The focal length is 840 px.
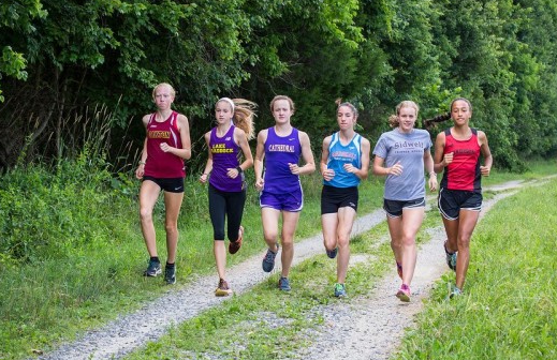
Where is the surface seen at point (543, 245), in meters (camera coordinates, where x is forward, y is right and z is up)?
(11.64, 3.70, -0.92)

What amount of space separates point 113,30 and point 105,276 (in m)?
5.45

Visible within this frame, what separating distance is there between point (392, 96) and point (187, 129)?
20.1 m

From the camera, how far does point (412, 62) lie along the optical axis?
95.7 ft

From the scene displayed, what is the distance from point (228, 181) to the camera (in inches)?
348

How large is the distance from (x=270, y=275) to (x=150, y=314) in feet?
7.52

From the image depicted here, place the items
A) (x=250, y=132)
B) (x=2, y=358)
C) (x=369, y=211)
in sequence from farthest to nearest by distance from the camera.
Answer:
(x=369, y=211)
(x=250, y=132)
(x=2, y=358)

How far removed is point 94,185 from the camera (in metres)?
12.7

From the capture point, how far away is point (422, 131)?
28.4 ft

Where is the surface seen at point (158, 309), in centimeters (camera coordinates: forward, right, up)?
(813, -117, -126)

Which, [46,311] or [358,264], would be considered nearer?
[46,311]

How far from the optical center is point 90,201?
12333 mm

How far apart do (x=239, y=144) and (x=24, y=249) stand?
3.30 m

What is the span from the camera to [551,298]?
25.6 feet

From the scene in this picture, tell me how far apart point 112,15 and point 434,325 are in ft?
27.5

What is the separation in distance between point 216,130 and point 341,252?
6.11 ft

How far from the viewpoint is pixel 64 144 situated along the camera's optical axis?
48.6 feet

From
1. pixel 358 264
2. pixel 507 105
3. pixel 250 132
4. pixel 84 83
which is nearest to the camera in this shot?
pixel 250 132

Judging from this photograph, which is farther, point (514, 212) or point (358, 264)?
point (514, 212)

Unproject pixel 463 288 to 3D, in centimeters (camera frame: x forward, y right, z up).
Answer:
(854, 189, -111)

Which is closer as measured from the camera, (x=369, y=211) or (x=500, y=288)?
(x=500, y=288)

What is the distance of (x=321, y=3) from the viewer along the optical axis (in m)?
18.8

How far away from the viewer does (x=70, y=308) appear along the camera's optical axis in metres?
7.90
